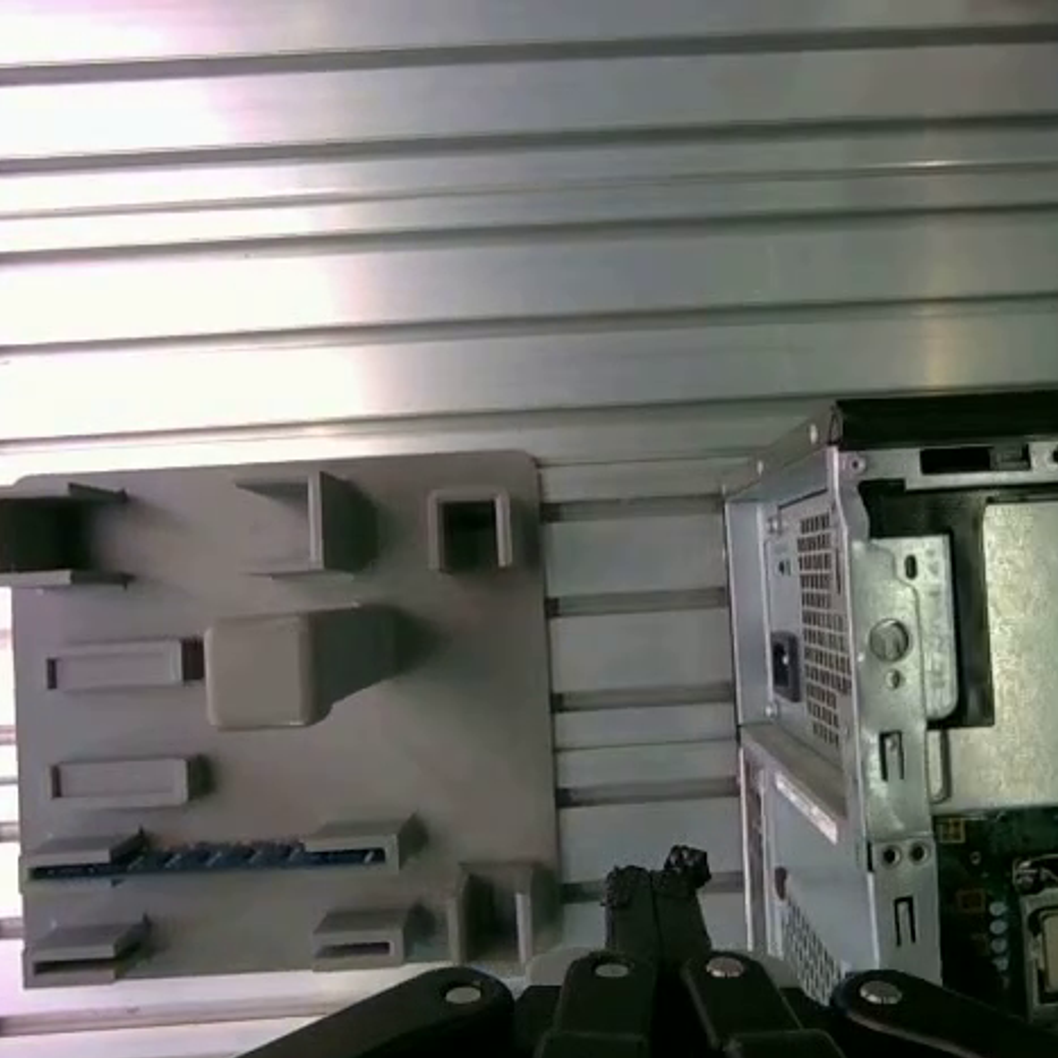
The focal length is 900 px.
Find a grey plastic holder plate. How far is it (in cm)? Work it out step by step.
Location: (429, 730)
Endpoints: (18, 735), (547, 706)
Apparent size = sqrt((547 - 18)^2 + (735 - 706)^2) = 530 px
Real size: about 21.7 cm
Depth = focal length * real size / apparent size = 900 * 21.7 / 530 = 36.8 cm
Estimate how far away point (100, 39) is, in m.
0.38
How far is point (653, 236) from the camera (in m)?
0.38
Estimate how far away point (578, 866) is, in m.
0.37
